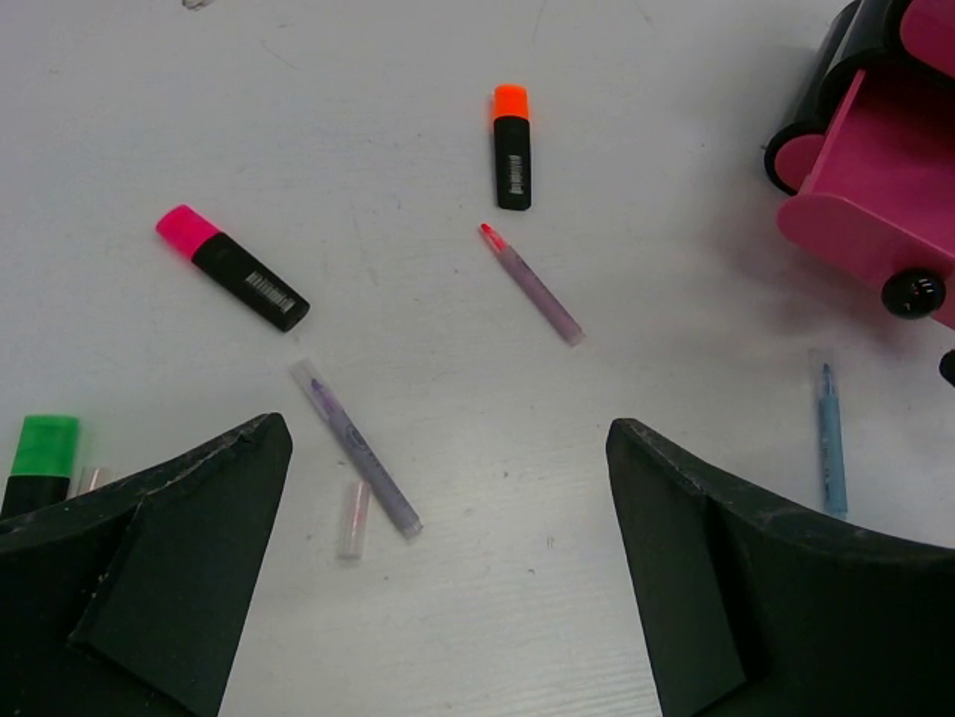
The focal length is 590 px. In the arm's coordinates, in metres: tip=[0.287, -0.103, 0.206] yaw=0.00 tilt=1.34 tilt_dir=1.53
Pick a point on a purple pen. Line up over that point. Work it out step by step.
Purple pen: pixel (545, 302)
Going straight down, the gripper lands at: (396, 545)
Error right in the picture ~ 0.088 m
Error up in the picture ~ 0.155 m
Picture right, in the arm's axes = (cos(yaw), sin(yaw)) = (cos(0.00), sin(0.00)) = (1.000, 0.000)
Picture up, in the arm's axes = (-sin(yaw), cos(yaw)) = (0.000, 1.000)
Move = error right * picture right + error up * picture up = 0.088 * (1.000, 0.000) + 0.155 * (0.000, 1.000) = (0.088, 0.155) m
Goal = tip + move = (0.287, -0.103) + (0.088, 0.155) = (0.375, 0.052) m
Length of the move = sqrt(0.088**2 + 0.155**2) = 0.178 m
Already lined up (within 0.02 m)? 0.178 >= 0.02, so no
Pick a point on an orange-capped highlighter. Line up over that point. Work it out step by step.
Orange-capped highlighter: pixel (512, 108)
Going straight down, the gripper lands at: (396, 545)
Error right in the picture ~ 0.066 m
Error up in the picture ~ 0.310 m
Picture right, in the arm's axes = (cos(yaw), sin(yaw)) = (cos(0.00), sin(0.00)) = (1.000, 0.000)
Picture up, in the arm's axes = (-sin(yaw), cos(yaw)) = (0.000, 1.000)
Move = error right * picture right + error up * picture up = 0.066 * (1.000, 0.000) + 0.310 * (0.000, 1.000) = (0.066, 0.310) m
Goal = tip + move = (0.287, -0.103) + (0.066, 0.310) = (0.353, 0.207) m
Length of the move = sqrt(0.066**2 + 0.310**2) = 0.317 m
Already lined up (within 0.02 m)? 0.317 >= 0.02, so no
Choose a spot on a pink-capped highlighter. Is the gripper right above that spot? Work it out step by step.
Pink-capped highlighter: pixel (194, 238)
Going straight down, the gripper lands at: (396, 545)
Error right in the picture ~ -0.133 m
Error up in the picture ~ 0.172 m
Picture right, in the arm's axes = (cos(yaw), sin(yaw)) = (cos(0.00), sin(0.00)) = (1.000, 0.000)
Picture up, in the arm's axes = (-sin(yaw), cos(yaw)) = (0.000, 1.000)
Move = error right * picture right + error up * picture up = -0.133 * (1.000, 0.000) + 0.172 * (0.000, 1.000) = (-0.133, 0.172) m
Goal = tip + move = (0.287, -0.103) + (-0.133, 0.172) = (0.154, 0.069) m
Length of the move = sqrt((-0.133)**2 + 0.172**2) = 0.217 m
Lined up (within 0.02 m)? 0.217 >= 0.02, so no
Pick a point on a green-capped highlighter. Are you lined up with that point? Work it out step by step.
Green-capped highlighter: pixel (38, 484)
Going straight down, the gripper lands at: (396, 545)
Error right in the picture ~ -0.181 m
Error up in the picture ~ 0.021 m
Picture right, in the arm's axes = (cos(yaw), sin(yaw)) = (cos(0.00), sin(0.00)) = (1.000, 0.000)
Picture up, in the arm's axes = (-sin(yaw), cos(yaw)) = (0.000, 1.000)
Move = error right * picture right + error up * picture up = -0.181 * (1.000, 0.000) + 0.021 * (0.000, 1.000) = (-0.181, 0.021) m
Goal = tip + move = (0.287, -0.103) + (-0.181, 0.021) = (0.106, -0.082) m
Length of the move = sqrt((-0.181)**2 + 0.021**2) = 0.182 m
Lined up (within 0.02 m)? 0.182 >= 0.02, so no
